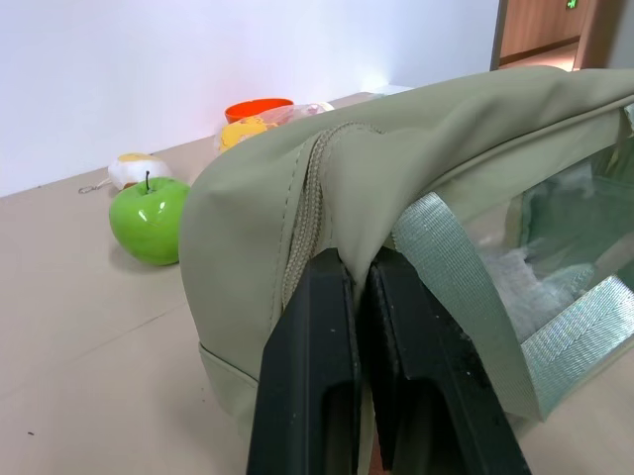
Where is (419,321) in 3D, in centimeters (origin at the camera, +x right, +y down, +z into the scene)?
(1.8, 1.4, 6.7)

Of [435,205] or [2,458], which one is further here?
[2,458]

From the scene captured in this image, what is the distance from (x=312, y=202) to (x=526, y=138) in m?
0.081

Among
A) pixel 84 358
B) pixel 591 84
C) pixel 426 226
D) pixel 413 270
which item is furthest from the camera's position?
pixel 84 358

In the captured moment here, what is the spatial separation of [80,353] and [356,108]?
246mm

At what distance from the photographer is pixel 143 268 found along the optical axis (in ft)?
1.103

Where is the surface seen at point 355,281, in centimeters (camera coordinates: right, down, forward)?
(0.8, 1.0, 8.3)

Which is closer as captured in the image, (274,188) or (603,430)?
(274,188)

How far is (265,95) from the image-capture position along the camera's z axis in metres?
0.710

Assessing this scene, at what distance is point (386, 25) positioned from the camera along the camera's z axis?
826 mm

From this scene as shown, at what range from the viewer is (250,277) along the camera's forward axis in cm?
11.9

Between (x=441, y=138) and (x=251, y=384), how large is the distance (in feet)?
0.330

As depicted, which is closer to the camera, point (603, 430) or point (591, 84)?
point (591, 84)

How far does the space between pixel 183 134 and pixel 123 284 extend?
0.385 metres

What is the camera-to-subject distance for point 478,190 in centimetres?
12.2

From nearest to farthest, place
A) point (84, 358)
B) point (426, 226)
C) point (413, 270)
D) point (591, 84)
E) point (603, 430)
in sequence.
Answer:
point (413, 270), point (426, 226), point (591, 84), point (603, 430), point (84, 358)

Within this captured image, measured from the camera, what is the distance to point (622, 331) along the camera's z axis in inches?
6.52

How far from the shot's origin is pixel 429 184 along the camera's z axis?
107 millimetres

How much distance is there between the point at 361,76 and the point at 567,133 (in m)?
0.755

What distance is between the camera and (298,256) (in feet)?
0.351

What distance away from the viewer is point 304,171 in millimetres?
106

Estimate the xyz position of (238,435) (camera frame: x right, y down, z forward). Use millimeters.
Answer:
(-41, 104, 200)

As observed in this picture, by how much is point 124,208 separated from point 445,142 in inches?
10.96
